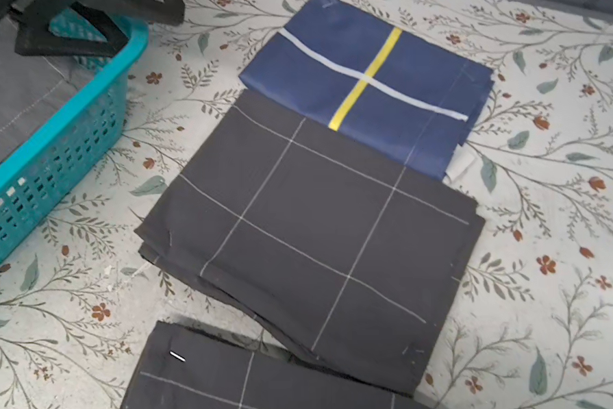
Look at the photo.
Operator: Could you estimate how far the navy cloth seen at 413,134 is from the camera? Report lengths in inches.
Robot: approximately 16.2 inches
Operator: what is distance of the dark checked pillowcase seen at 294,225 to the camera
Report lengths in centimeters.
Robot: approximately 37.6 centimeters
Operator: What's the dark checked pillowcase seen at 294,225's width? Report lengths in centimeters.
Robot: approximately 23.6 centimeters
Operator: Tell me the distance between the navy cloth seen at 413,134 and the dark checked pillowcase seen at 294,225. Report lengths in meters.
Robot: approximately 0.139 meters
